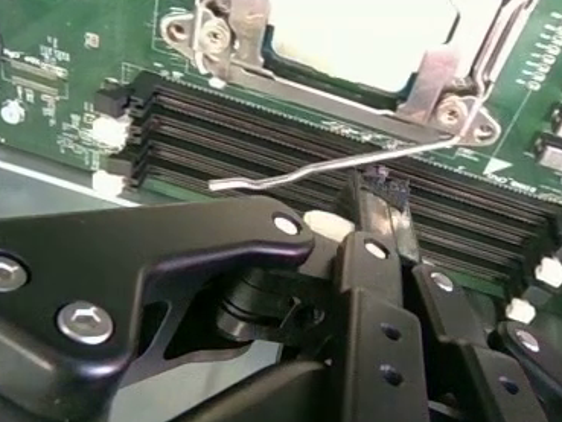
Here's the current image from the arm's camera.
Please report the distance between the lens and the surface at (177,157). (Unit: cm) Answer in JSON.
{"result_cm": 20.2}
Which lies at the greater depth: the surface at (114,23) or the surface at (191,244)? Answer in JSON.
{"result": "surface at (114,23)"}
Which is further off, the surface at (235,92) or the surface at (49,262)? Answer in JSON.
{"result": "surface at (235,92)"}
Please estimate how far the surface at (191,244) lies from the surface at (235,92). (Unit: cm) Answer in JSON.
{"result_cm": 9.8}
